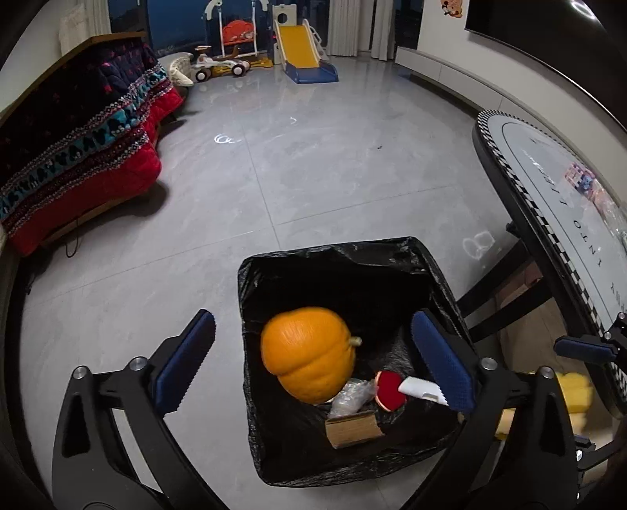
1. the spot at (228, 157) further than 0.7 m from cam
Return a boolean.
true
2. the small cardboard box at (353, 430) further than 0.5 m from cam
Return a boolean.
false
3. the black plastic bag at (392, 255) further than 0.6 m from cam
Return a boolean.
false
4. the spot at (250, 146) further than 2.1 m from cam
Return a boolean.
false
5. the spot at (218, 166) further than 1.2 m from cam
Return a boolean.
false
